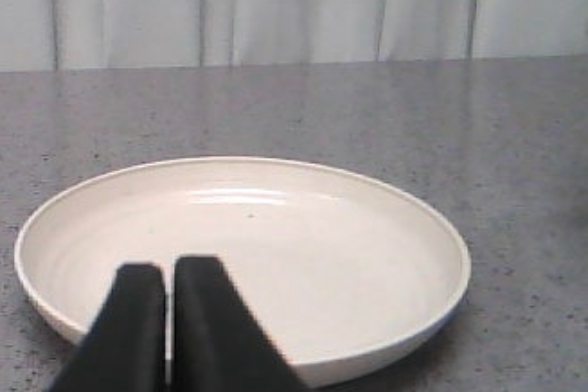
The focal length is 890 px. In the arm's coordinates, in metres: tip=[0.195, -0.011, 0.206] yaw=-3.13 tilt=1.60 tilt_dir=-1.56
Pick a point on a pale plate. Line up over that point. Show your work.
Pale plate: pixel (351, 272)
Where the gripper would land: below the image
Error right in the image ≈ 0.088 m
Error up in the image ≈ 0.256 m
Image right, in the arm's axes = (cos(yaw), sin(yaw)) = (cos(-3.13), sin(-3.13)) = (-1.000, -0.012)
Image up, in the arm's axes = (-sin(yaw), cos(yaw)) = (0.012, -1.000)
Move = error right × image right + error up × image up = 0.088 × (-1.000, -0.012) + 0.256 × (0.012, -1.000) = (-0.085, -0.257) m
Target = tip + move = (0.195, -0.011) + (-0.085, -0.257) = (0.110, -0.268) m
Length of the move = √((-0.085)² + (-0.257)²) = 0.271 m
Lined up already (within 0.02 m)? 0.271 ≥ 0.02, so no
